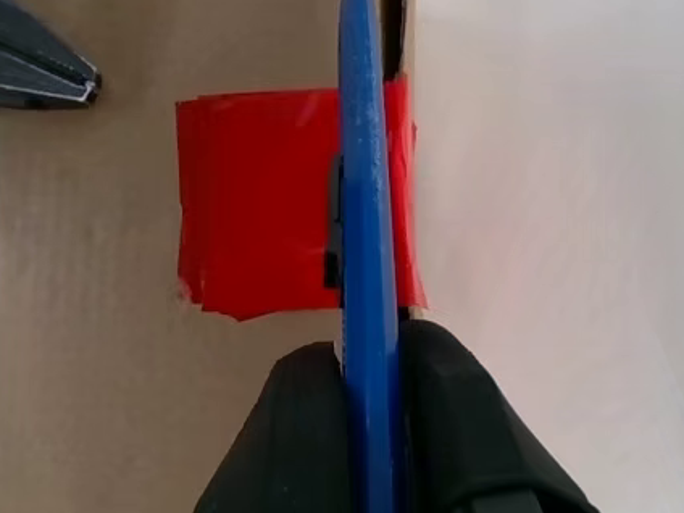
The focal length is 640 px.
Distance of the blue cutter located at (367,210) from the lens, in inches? 3.3
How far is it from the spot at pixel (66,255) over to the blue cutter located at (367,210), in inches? 2.7
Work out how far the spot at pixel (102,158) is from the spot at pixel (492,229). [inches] 5.0
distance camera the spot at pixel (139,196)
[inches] 5.0
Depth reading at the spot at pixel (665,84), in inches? 8.3
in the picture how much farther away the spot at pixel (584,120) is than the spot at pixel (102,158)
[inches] 3.3
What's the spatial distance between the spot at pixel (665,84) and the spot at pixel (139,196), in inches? 6.8
